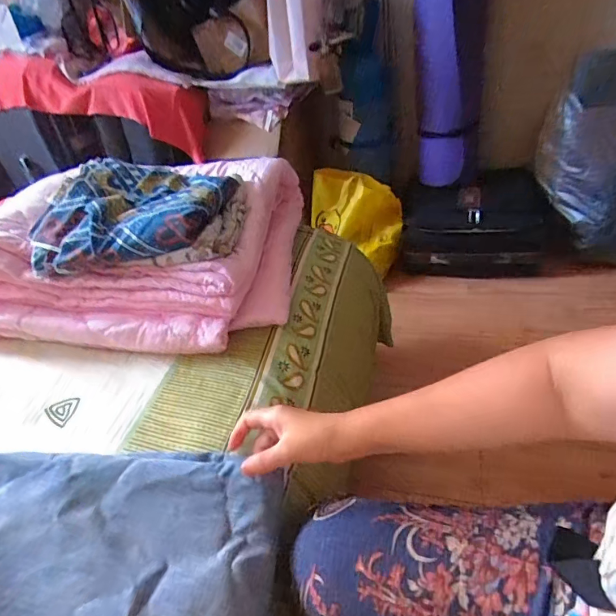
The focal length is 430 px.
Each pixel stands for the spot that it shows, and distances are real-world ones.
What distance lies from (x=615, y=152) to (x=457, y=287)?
582mm

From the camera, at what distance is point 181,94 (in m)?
1.276

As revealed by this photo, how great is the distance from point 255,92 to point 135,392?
100.2 centimetres

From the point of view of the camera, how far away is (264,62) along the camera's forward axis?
4.220 ft

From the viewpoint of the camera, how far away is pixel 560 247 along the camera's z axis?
4.357ft

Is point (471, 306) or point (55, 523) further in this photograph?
point (471, 306)

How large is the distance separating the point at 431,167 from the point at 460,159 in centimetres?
11.5

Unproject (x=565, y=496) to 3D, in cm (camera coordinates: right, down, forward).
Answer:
(52.3, 38.4, 87.9)

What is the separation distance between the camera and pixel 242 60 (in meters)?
1.301

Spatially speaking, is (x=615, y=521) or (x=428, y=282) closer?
(x=615, y=521)

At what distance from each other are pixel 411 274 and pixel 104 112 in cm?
107.5

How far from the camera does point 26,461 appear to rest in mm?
489

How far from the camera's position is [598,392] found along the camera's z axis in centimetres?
34.3

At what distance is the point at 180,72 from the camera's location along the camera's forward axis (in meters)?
1.270

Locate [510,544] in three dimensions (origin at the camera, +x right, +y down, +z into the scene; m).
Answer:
(0.188, 0.221, 0.403)

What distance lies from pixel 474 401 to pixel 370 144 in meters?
1.190

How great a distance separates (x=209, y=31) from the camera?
1.248 meters

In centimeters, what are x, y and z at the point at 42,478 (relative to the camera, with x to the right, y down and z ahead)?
(-28.9, 18.6, 47.2)

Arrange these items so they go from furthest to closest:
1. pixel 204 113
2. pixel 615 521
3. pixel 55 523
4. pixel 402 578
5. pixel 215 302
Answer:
pixel 204 113 → pixel 215 302 → pixel 55 523 → pixel 402 578 → pixel 615 521

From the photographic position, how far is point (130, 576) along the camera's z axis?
0.410 m

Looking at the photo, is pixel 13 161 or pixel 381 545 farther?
pixel 13 161

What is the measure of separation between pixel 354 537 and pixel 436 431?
13.1 centimetres

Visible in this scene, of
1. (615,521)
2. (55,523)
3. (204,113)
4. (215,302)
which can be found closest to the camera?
(615,521)
